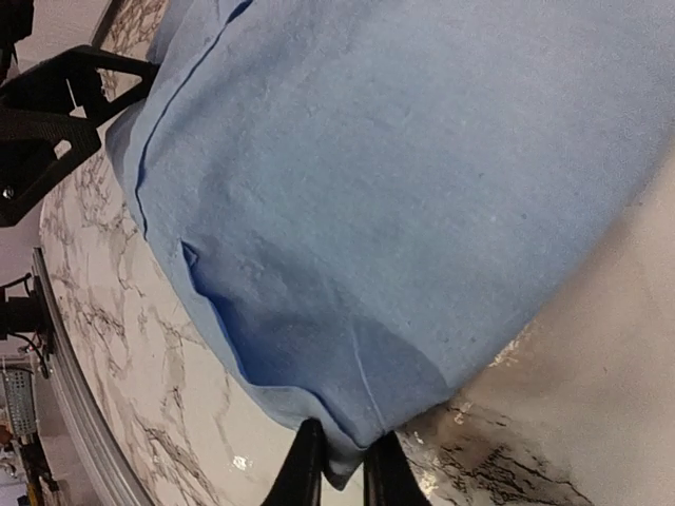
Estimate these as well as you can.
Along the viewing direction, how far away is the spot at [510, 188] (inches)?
The depth is 3.3 inches.

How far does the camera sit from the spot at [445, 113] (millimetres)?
Estimated at 93 millimetres.

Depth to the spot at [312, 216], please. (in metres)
Its depth is about 0.118 metres.

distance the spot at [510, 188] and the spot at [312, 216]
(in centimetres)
My estimate is 6.2 centimetres.

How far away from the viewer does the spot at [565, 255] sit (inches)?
About 3.1 inches from the camera.

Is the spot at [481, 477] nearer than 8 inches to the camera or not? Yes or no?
yes

